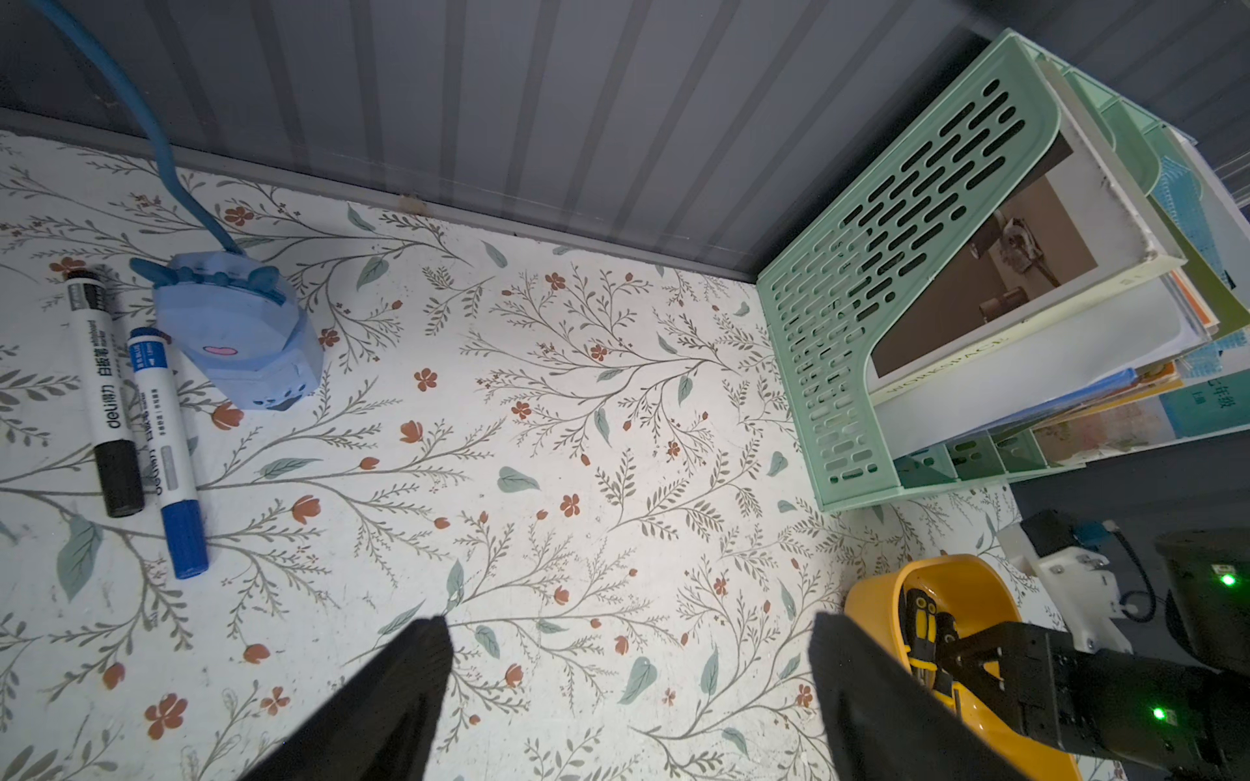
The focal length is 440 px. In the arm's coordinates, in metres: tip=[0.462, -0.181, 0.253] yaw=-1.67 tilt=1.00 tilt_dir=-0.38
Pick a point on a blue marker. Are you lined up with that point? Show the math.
Blue marker: at (153, 378)
Where the gripper would land if lowered straight down: (486, 634)
Error right in the image ≈ -0.204 m
Error up in the image ≈ 0.123 m
Image right, in the arm's axes = (cos(yaw), sin(yaw)) = (cos(-1.67), sin(-1.67)) = (-0.099, -0.995)
Image up, in the arm's axes = (-sin(yaw), cos(yaw)) = (0.995, -0.099)
Move = error right · image right + error up · image up = -0.204 · (-0.099, -0.995) + 0.123 · (0.995, -0.099) = (0.143, 0.191) m
New position = tip + move = (0.462, -0.181) + (0.143, 0.191) = (0.605, 0.010) m
Length of the move = √(0.143² + 0.191²) = 0.239 m
Lined up (within 0.02 m)? 0.239 ≥ 0.02, so no
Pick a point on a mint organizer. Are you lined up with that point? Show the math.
Mint organizer: at (866, 258)
Where the gripper would land if lowered straight down: (486, 634)
Error right in the image ≈ 0.268 m
Error up in the image ≈ 0.272 m
Image right, in the arm's axes = (cos(yaw), sin(yaw)) = (cos(-1.67), sin(-1.67)) = (-0.099, -0.995)
Image up, in the arm's axes = (-sin(yaw), cos(yaw)) = (0.995, -0.099)
Move = error right · image right + error up · image up = 0.268 · (-0.099, -0.995) + 0.272 · (0.995, -0.099) = (0.244, -0.294) m
New position = tip + move = (0.462, -0.181) + (0.244, -0.294) = (0.706, -0.475) m
Length of the move = √(0.244² + (-0.294)²) = 0.382 m
Lined up (within 0.02 m)? 0.382 ≥ 0.02, so no
